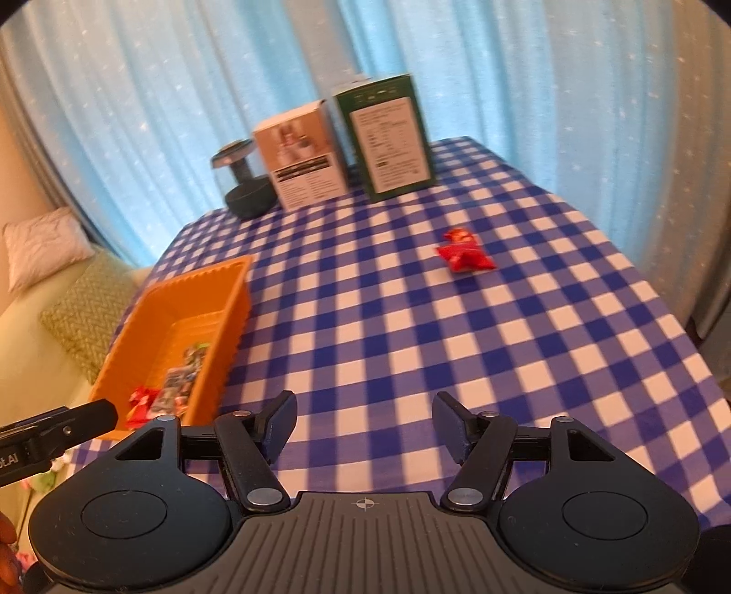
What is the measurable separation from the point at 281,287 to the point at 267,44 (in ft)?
2.403

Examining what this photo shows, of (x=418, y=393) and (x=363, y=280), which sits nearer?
(x=418, y=393)

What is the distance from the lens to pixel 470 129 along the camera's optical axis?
734 mm

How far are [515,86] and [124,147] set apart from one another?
50.70 inches

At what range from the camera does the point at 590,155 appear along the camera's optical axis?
679mm

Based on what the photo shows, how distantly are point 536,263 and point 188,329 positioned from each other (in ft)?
1.612

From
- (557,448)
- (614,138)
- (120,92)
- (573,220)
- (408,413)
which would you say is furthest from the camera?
(120,92)

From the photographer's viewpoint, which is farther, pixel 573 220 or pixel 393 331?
pixel 573 220

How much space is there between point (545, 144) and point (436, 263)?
2.029 ft

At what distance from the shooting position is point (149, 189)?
1.053 meters

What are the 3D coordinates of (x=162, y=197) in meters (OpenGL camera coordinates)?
(-0.756, 0.443, -1.062)

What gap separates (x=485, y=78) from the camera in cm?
65.3

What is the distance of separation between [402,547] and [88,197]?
5.489 feet

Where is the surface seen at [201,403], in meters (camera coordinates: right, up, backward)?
(-0.160, -0.086, -0.302)

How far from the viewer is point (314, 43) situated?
578 mm

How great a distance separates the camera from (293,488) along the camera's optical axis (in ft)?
0.864

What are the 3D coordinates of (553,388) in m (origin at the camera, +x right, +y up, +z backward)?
(0.162, -0.062, -0.257)

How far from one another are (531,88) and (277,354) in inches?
32.05

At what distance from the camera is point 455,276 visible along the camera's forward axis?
0.392m

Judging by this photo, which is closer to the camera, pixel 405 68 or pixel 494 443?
pixel 494 443

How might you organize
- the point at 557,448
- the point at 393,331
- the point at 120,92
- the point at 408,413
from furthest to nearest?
the point at 120,92 → the point at 393,331 → the point at 408,413 → the point at 557,448

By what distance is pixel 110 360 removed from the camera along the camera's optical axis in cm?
37.2

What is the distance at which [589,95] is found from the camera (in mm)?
564
